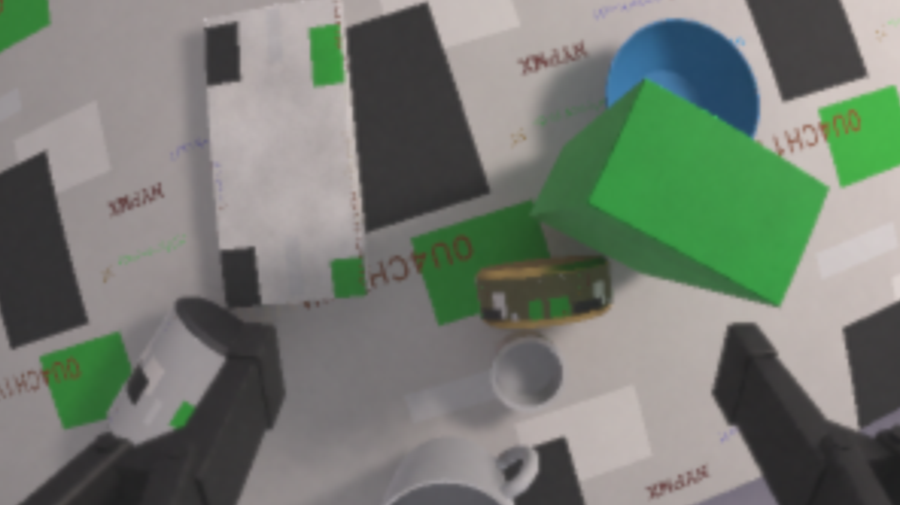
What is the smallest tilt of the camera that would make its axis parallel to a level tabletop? 88°
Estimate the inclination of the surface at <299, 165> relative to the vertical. 90°
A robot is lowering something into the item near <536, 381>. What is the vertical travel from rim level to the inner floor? 29 millimeters
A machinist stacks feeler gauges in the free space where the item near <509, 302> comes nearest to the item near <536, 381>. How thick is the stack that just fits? 12 millimeters
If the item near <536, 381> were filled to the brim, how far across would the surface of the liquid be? 44 millimeters
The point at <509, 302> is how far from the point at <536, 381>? 98 millimeters
